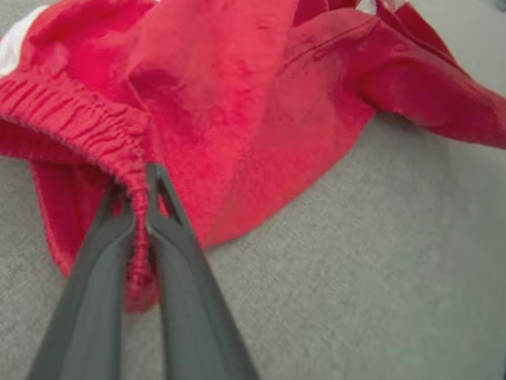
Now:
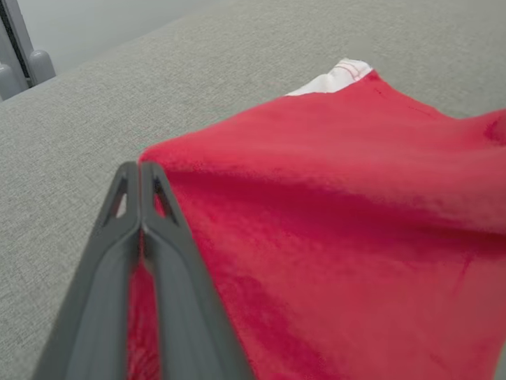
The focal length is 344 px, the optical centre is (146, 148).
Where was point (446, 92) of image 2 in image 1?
hidden
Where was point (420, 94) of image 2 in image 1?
hidden
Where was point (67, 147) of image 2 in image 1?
out of view
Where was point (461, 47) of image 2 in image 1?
out of view
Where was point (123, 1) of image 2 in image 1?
out of view
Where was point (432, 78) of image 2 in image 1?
out of view
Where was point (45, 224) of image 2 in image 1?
out of view
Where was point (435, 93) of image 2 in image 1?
hidden
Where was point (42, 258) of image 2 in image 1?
out of view
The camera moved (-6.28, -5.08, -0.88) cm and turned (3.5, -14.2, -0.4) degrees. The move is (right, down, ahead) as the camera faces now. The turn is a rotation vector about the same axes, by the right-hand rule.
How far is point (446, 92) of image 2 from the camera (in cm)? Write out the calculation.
Same point in image 1: hidden, so can't triangulate
Estimated depth ≈ 26.1 cm
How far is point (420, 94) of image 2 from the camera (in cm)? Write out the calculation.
Same point in image 1: hidden, so can't triangulate
Estimated depth ≈ 26.1 cm
